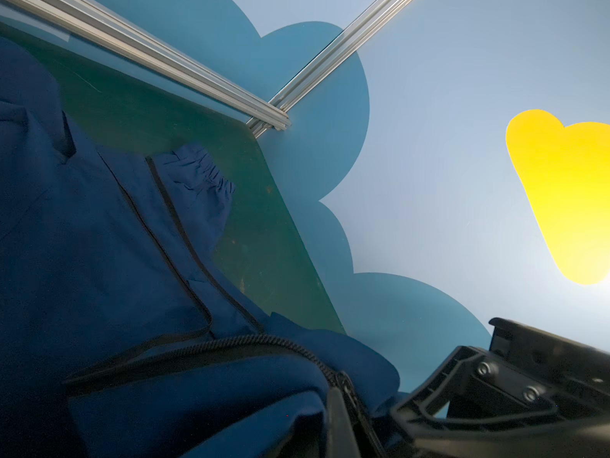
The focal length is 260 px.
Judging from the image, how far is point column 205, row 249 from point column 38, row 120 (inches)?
8.6 in
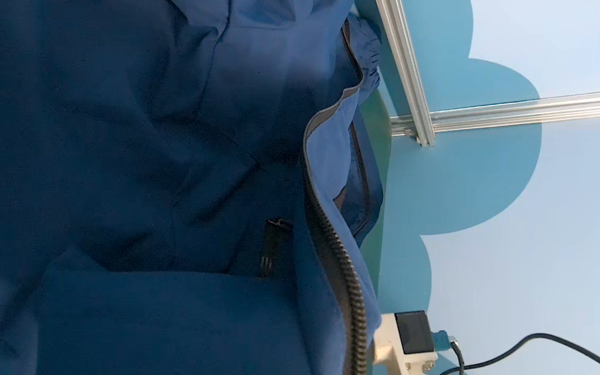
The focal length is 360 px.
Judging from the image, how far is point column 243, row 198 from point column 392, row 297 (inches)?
22.0 in
